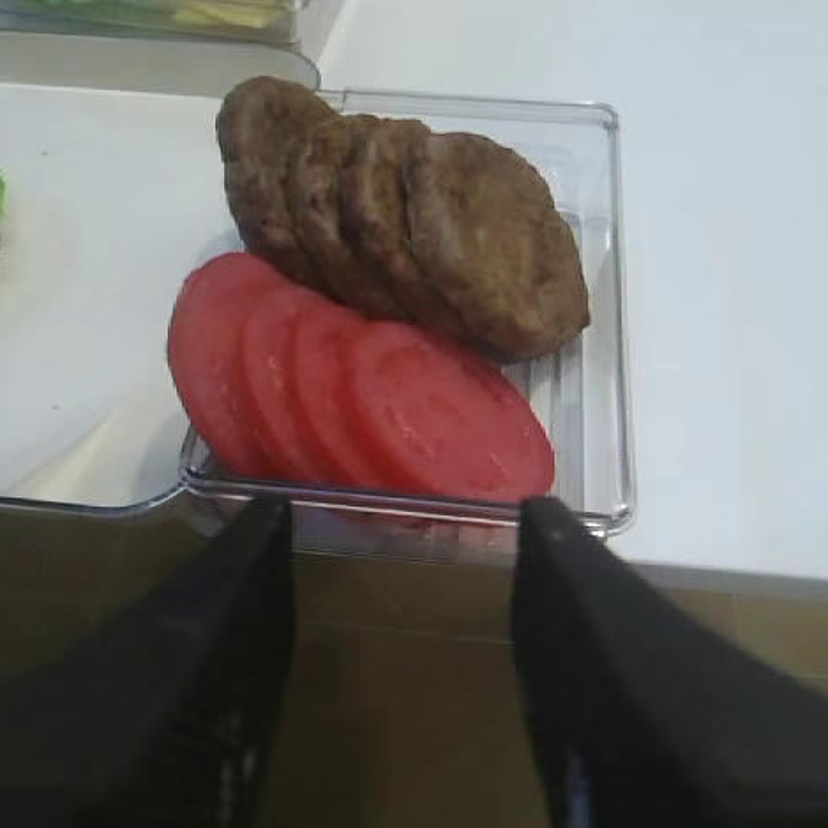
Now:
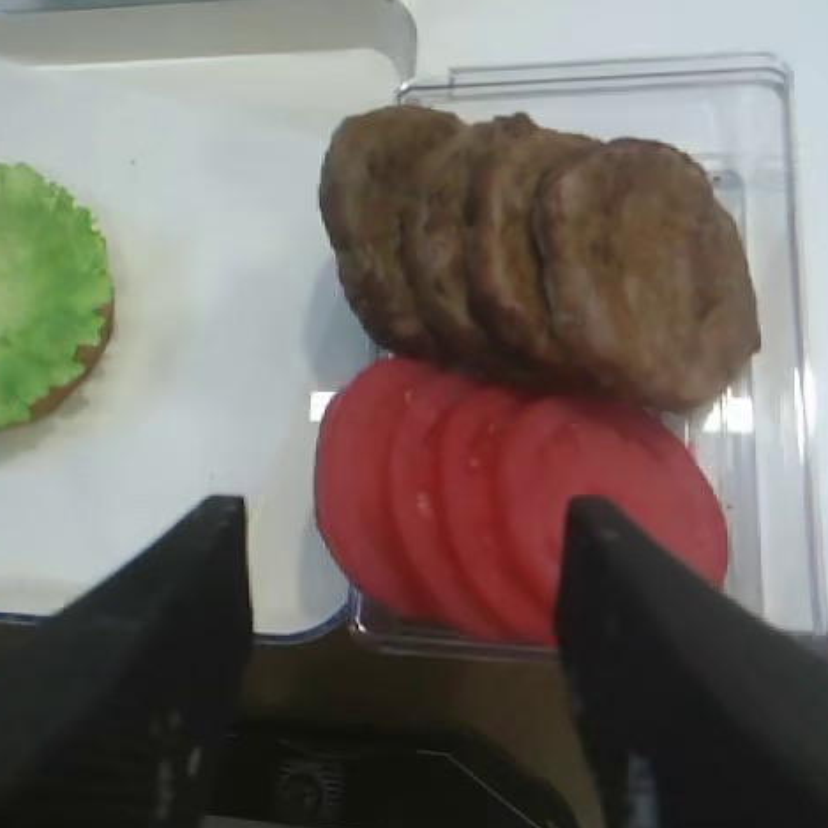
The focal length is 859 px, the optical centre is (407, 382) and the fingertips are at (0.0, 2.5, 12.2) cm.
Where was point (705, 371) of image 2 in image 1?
[541, 317]
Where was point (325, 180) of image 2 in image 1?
[225, 108]
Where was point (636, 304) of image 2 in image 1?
[484, 246]
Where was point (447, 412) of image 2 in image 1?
[305, 309]
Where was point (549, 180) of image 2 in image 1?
[419, 138]
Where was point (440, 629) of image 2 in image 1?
[277, 475]
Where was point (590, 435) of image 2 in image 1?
[436, 360]
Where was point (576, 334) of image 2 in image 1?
[431, 251]
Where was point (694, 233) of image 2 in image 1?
[537, 223]
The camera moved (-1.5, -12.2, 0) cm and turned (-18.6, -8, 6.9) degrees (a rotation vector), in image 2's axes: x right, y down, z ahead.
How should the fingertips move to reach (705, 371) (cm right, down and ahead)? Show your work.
In image 1: (541, 317)
Lens distortion: small
Corrected for the turn = (541, 317) rotated by (18.6, 8, -6.9) degrees = (658, -15)
Disparity in y = -15 - 371 = -386 px
Pixels from centre = -15 - 382 = -397 px
Depth = (focal length × move down - pixels from centre × move ahead) / disparity = (859 × (-12.2) - (-397) × 0) / (-386) = (-10479.8 - 0) / (-386) = -10479.8 / (-386) = 27.1 cm
Right of the camera = (x - centre x) × depth / focal length = (705 - 407) × 27.1 / 859 = 9.4 cm
Down from the camera = (y - centre y) × depth / focal length = (371 - 382) × 27.1 / 859 = -0.3 cm
Offset = (right, down, depth) - fingertips = (9.4, -0.3, 27.1) - (0.0, 2.5, 12.2) = (9.4, -2.8, 14.9) cm
Would the fingertips close on that exact spot? no
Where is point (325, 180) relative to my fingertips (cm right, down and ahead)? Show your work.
In image 1: (225, 108)
Lens distortion: small
Corrected for the turn = (225, 108) rotated by (18.6, 8, -6.9) degrees = (273, -214)
Disparity in y = -214 - 180 = -394 px
Pixels from centre = -214 - 382 = -596 px
Depth = (focal length × move down - pixels from centre × move ahead) / disparity = (859 × (-12.2) - (-596) × 0) / (-394) = (-10479.8 - 0) / (-394) = -10479.8 / (-394) = 26.6 cm
Right of the camera = (x - centre x) × depth / focal length = (325 - 407) × 26.6 / 859 = -2.5 cm
Down from the camera = (y - centre y) × depth / focal length = (180 - 382) × 26.6 / 859 = -6.3 cm
Offset = (right, down, depth) - fingertips = (-2.5, -6.3, 26.6) - (0.0, 2.5, 12.2) = (-2.5, -8.8, 14.4) cm
Would the fingertips close on that exact spot? no
